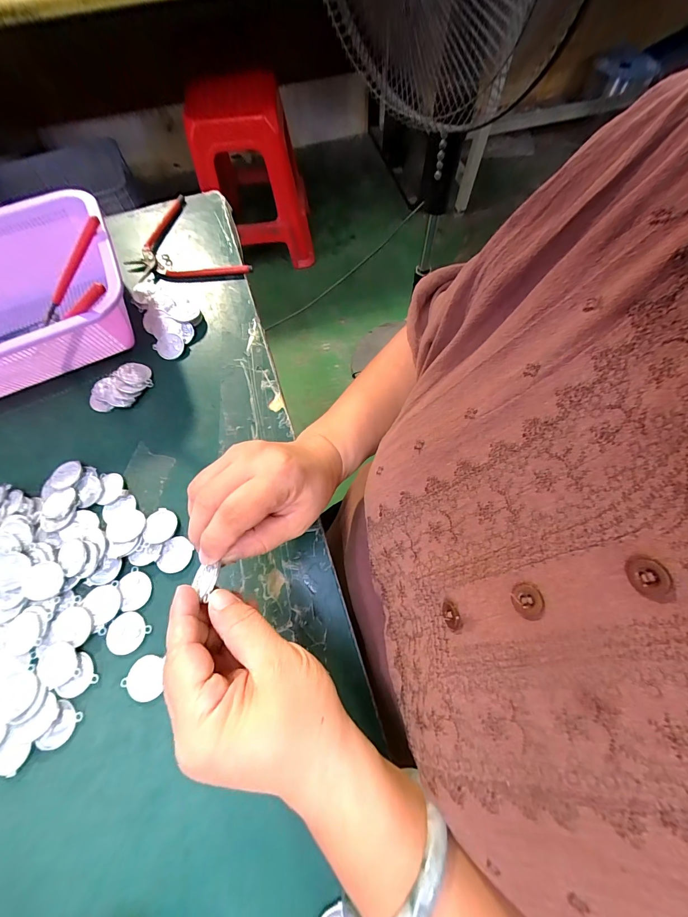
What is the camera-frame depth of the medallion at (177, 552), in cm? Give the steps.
Opposite edges: (184, 537), (167, 574)
True size parallel to the image plane ≈ 3.4 cm
Apparent size = √((184 - 167)² + (574 - 537)²) = 41 px
Focal length ≈ 340 px
Depth = focal length × true size / apparent size = 340 × 3.4 / 41 = 28.2 cm
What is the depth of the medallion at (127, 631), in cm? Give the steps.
Opposite edges: (126, 612), (126, 655)
True size parallel to the image plane ≈ 3.4 cm
Apparent size = 655 - 612 = 43 px
Depth = focal length × true size / apparent size = 340 × 3.4 / 43 = 26.9 cm
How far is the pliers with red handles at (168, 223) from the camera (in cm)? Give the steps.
Opposite edges: (175, 198), (248, 275)
True size parallel to the image plane ≈ 12.9 cm
Apparent size = √((248 - 175)² + (275 - 198)²) = 106 px
Depth = focal length × true size / apparent size = 340 × 12.9 / 106 = 41.4 cm
